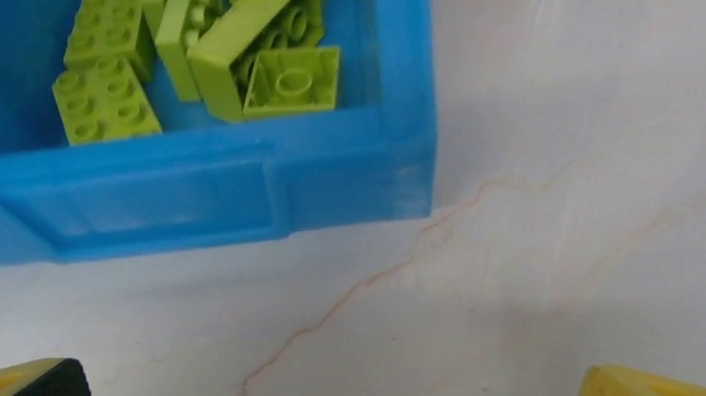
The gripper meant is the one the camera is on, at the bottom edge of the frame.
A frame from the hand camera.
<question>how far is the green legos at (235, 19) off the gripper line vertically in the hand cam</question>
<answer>About 0.052 m up.</answer>
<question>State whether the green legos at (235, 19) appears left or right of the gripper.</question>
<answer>Left, judging by the image.</answer>
